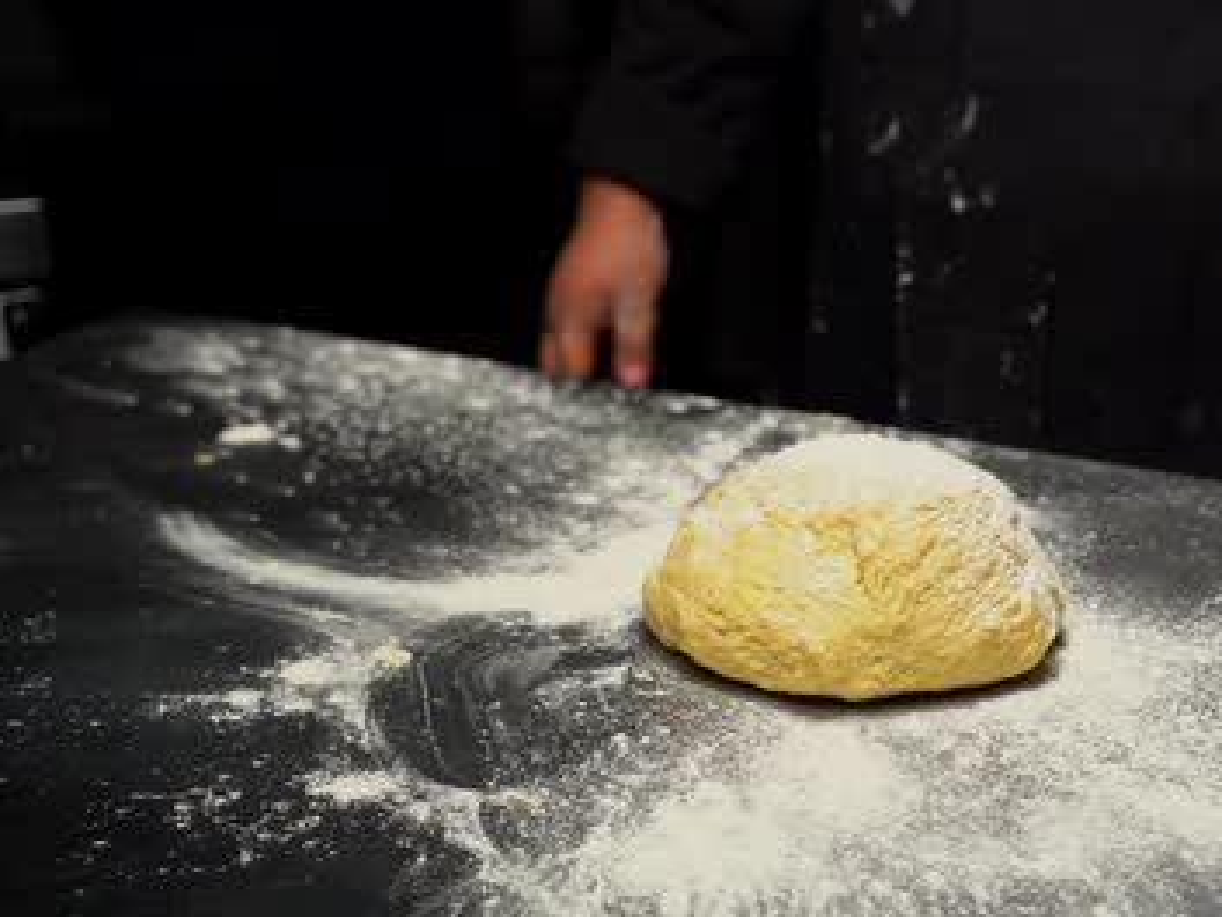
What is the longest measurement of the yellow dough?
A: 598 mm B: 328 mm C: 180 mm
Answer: C
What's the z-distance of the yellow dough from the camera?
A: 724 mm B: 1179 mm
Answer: B
